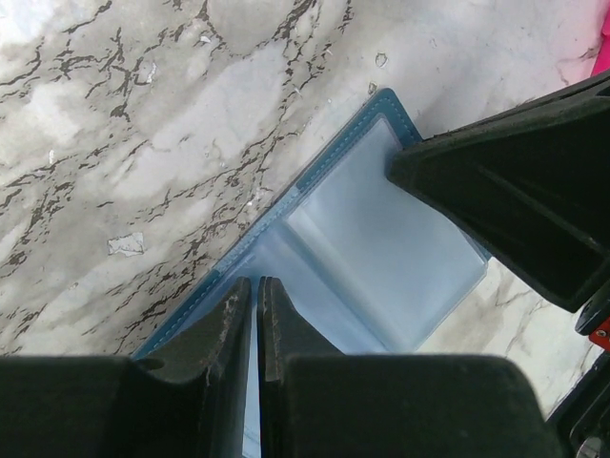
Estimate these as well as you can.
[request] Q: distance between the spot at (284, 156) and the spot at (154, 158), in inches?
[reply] Roughly 1.9 inches.
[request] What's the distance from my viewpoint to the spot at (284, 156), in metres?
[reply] Roughly 0.156 metres.
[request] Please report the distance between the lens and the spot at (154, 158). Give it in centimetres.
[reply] Roughly 13.3 centimetres.
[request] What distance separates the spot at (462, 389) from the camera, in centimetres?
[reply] Roughly 3.3 centimetres.
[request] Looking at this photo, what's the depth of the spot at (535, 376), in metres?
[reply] Roughly 0.274 metres.
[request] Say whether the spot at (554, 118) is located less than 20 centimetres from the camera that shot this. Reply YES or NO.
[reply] YES.
